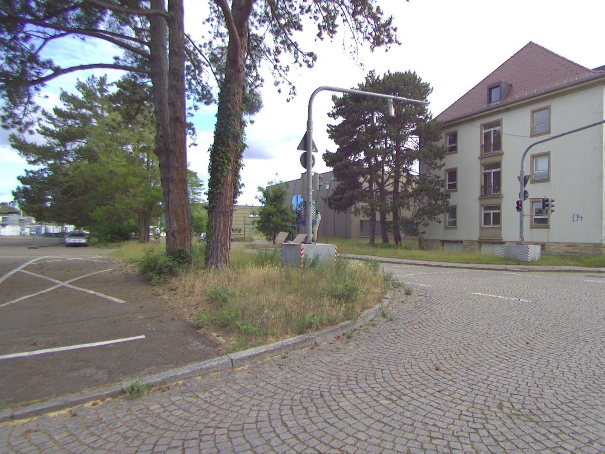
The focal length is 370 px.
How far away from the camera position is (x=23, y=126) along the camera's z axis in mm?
13091

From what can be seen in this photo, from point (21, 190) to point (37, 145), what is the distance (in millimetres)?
4901

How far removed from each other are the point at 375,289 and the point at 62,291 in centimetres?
677

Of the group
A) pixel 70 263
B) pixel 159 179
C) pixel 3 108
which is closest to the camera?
pixel 159 179

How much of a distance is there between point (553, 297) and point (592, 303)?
772 millimetres

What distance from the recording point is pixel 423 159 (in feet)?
105

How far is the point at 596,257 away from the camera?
22.2 meters

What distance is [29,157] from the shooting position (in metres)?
42.2

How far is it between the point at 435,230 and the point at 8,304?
35.1 meters

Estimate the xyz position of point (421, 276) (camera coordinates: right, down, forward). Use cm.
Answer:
(410, 164, 1254)

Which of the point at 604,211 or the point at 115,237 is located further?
the point at 115,237

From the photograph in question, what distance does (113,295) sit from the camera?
7866 mm

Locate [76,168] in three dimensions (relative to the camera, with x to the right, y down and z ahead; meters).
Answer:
(-21.55, -5.37, 37.15)

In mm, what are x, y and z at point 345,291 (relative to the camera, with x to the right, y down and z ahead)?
(880, 1269, 7541)

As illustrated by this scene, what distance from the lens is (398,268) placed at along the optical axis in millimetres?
15184

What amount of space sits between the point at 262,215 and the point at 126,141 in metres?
18.2

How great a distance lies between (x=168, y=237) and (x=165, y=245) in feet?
0.76

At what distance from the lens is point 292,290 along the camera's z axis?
25.1ft

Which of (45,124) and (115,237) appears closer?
(115,237)

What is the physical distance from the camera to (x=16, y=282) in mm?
9328

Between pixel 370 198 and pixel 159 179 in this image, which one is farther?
pixel 370 198

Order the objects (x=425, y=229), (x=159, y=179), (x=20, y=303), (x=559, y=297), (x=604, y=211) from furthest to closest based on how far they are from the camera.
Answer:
(x=425, y=229) → (x=604, y=211) → (x=159, y=179) → (x=559, y=297) → (x=20, y=303)

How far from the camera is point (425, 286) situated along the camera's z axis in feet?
33.6
